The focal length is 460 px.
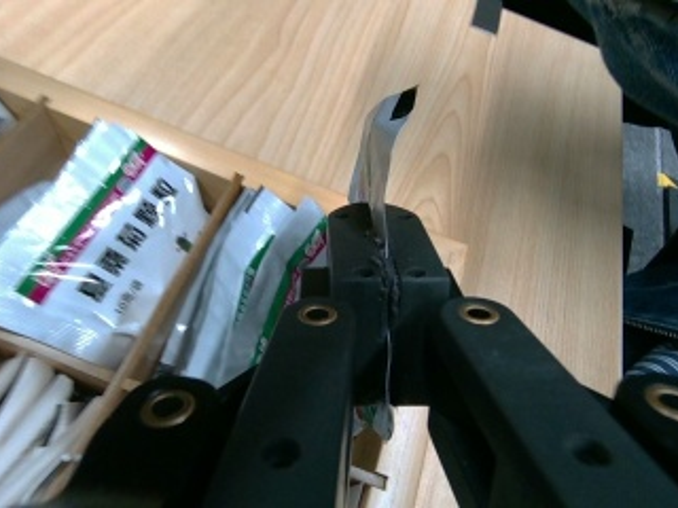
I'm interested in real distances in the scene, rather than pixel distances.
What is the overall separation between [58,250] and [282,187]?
0.068 meters

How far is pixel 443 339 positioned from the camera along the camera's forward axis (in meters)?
0.075

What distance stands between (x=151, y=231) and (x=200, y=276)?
0.88 inches

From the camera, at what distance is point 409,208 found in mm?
253

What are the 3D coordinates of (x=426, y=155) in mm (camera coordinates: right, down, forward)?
(52, -59, 275)

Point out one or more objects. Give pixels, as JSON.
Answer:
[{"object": "thin silver sachet", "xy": [376, 149]}]

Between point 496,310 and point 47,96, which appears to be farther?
point 47,96

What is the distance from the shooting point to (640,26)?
0.194m

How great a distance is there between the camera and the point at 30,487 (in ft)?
0.330

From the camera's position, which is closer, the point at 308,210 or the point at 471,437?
the point at 471,437

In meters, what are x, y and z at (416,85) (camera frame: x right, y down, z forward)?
(0.051, -0.111, 0.303)

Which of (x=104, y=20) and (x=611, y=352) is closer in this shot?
(x=611, y=352)

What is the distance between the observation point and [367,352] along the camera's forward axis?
8.6 cm

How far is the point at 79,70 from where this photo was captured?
25.2 cm

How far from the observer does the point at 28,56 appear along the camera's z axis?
0.250 m

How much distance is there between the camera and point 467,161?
279mm

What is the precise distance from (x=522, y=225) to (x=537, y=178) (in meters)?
0.040

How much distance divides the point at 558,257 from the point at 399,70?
0.157 meters
